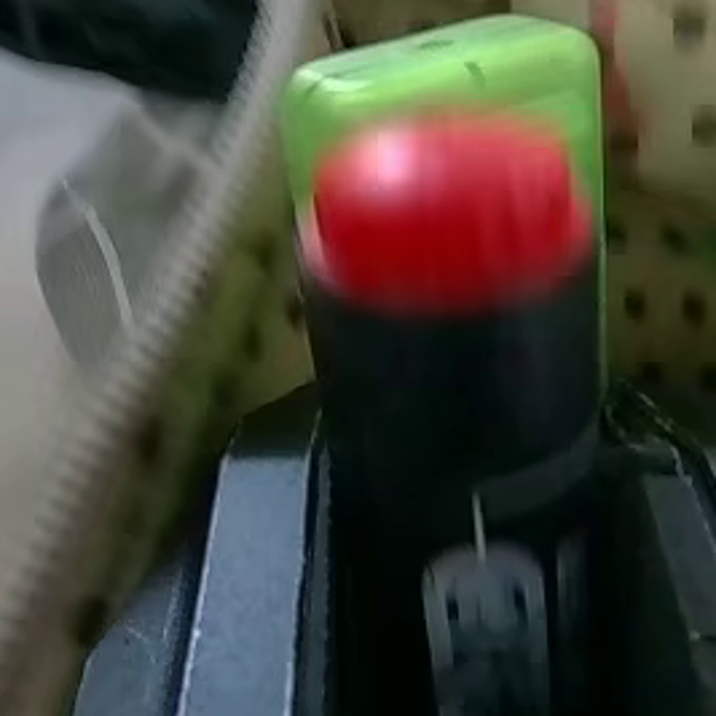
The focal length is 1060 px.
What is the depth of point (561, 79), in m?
0.076
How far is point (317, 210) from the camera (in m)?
0.068
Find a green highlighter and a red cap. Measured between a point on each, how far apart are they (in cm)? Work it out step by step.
Green highlighter: pixel (524, 65), depth ≈ 7.5 cm
Red cap: pixel (441, 213), depth ≈ 6.4 cm
Difference in the image plane ≈ 1.3 cm
Depth difference = 7.5 - 6.4 = 1.1 cm
Distance = √(difference in the image plane² + depth difference²) = √(1.3² + 1.1²) = 1.7 cm
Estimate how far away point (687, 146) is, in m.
0.107
